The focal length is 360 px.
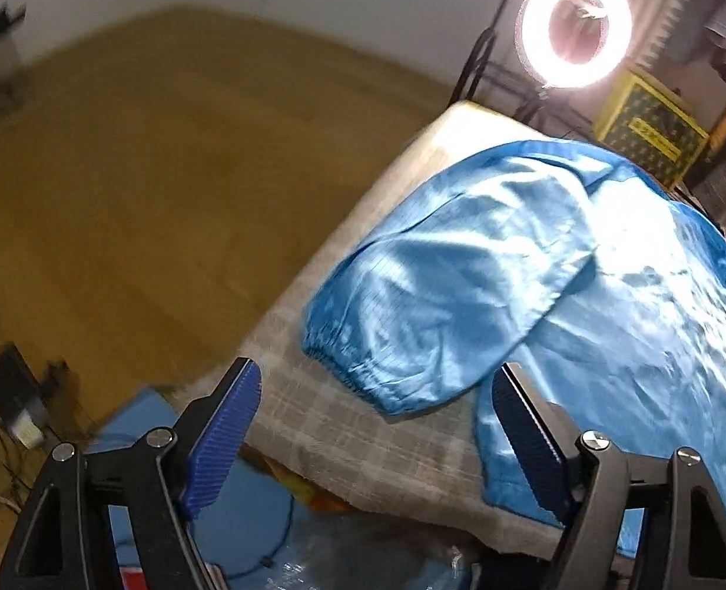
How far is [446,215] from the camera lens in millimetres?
366

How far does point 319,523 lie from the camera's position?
40.8 cm

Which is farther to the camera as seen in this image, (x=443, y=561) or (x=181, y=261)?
(x=181, y=261)

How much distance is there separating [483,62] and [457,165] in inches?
37.10

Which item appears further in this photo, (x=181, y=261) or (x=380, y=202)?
(x=181, y=261)

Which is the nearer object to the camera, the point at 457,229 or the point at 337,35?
the point at 457,229

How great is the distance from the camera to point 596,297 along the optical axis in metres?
0.340

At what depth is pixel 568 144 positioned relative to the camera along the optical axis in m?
0.525

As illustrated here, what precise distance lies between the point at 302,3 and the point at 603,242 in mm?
1801

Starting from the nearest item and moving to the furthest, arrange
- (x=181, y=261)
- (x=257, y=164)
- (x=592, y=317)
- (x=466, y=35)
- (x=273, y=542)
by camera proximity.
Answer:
(x=592, y=317), (x=273, y=542), (x=181, y=261), (x=257, y=164), (x=466, y=35)

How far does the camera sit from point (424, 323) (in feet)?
0.927

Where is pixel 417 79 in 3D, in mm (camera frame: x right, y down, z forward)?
(235, -933, 1373)

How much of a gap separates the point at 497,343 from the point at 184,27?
198.4 cm

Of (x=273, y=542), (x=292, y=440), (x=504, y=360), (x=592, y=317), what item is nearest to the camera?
(x=292, y=440)

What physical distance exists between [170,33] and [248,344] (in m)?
1.835

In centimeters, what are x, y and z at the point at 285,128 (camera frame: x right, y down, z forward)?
(-22.1, -46.7, 93.3)

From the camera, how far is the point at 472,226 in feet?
1.192

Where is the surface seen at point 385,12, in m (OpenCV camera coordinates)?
(0.095, -1.270, 1.280)

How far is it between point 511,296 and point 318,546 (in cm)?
38.6

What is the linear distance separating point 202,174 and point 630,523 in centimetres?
93.9

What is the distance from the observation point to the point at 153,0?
136.2 centimetres

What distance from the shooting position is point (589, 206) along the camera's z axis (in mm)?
412

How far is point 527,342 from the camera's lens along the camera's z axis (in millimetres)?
284
